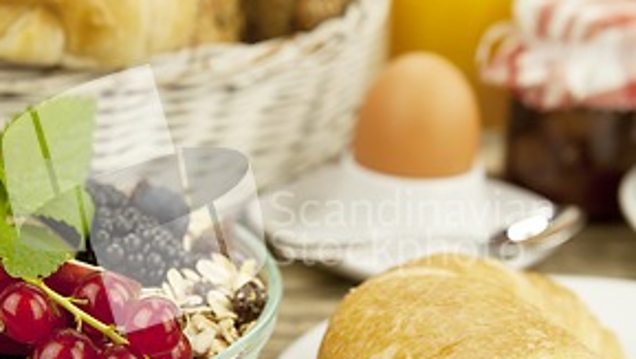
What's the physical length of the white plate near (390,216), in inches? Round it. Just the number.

4

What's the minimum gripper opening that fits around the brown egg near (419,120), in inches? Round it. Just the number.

2

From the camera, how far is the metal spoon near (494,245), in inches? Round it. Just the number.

27

